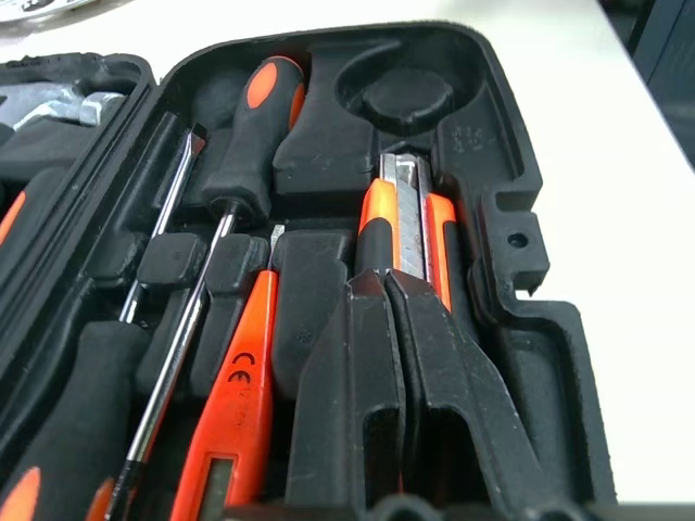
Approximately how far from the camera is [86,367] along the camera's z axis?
0.113 m

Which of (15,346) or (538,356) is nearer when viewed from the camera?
(538,356)

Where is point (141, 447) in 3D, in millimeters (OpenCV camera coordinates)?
(-50, 46, 105)

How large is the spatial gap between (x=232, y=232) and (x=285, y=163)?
0.098 ft

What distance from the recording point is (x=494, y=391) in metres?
0.063

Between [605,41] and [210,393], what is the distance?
0.227 m

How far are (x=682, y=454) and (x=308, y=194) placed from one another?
0.123 m

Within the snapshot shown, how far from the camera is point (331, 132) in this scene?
0.504ft

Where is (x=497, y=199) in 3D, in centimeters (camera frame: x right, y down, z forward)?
(4.3, -1.8, 12.1)

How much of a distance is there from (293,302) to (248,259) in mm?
22

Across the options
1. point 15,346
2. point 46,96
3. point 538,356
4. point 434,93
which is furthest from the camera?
point 46,96

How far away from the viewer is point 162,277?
127 millimetres

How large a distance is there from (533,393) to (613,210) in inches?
3.40

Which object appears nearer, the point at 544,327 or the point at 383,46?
the point at 544,327

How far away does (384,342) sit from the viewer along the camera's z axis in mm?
66

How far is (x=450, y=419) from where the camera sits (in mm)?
57

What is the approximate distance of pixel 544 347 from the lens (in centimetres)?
9.5

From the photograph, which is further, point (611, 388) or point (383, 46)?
point (383, 46)

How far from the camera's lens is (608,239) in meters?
0.136

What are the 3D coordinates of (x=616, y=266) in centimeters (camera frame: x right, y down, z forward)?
(8.3, 0.1, 13.0)

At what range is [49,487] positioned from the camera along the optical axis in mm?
95

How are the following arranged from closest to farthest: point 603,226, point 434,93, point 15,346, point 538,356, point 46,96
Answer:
point 538,356, point 15,346, point 603,226, point 434,93, point 46,96

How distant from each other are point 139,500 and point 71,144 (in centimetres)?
14.3
